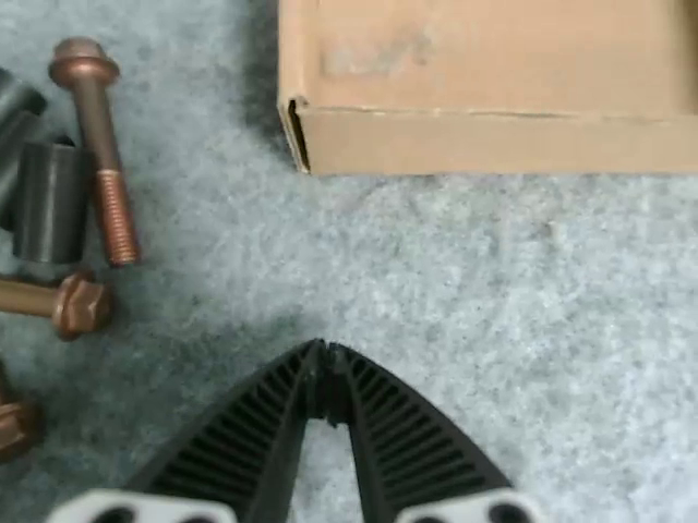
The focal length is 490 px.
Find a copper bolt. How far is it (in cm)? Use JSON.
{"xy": [81, 68], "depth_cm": 15.2}
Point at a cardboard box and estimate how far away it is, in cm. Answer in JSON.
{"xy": [396, 86], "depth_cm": 16.3}
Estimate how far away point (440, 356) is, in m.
0.142
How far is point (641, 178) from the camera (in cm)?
15.7
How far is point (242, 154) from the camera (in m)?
0.157
